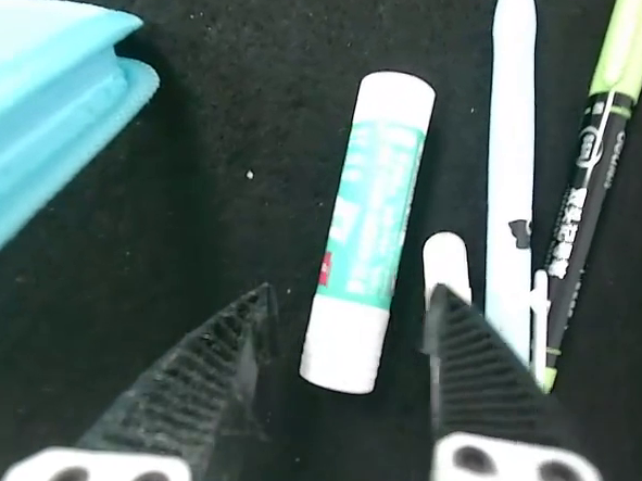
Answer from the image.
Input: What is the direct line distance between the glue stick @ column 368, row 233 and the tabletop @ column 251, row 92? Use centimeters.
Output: In the real scene, the glue stick @ column 368, row 233 and the tabletop @ column 251, row 92 are separated by 6.1cm, point to point.
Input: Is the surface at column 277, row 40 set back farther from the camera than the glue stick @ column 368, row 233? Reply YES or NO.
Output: YES
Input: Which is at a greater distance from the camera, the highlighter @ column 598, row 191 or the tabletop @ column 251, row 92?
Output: Of the highlighter @ column 598, row 191 and the tabletop @ column 251, row 92, the one with the larger depth is the tabletop.
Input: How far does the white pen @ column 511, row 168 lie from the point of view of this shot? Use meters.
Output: The depth of the white pen @ column 511, row 168 is 0.136m.
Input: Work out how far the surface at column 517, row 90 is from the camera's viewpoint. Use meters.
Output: The z-distance from the camera to the surface at column 517, row 90 is 0.139m.
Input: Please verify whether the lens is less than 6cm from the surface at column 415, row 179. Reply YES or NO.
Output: NO
